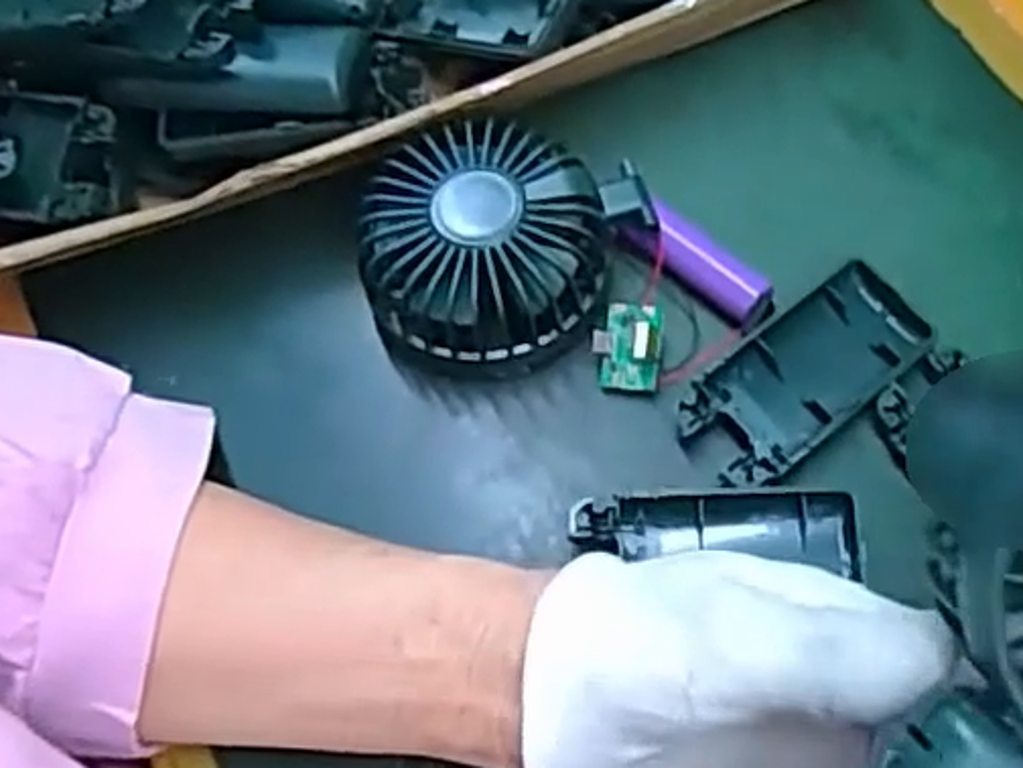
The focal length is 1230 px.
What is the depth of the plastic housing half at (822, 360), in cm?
43.3
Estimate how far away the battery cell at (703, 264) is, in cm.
44.9
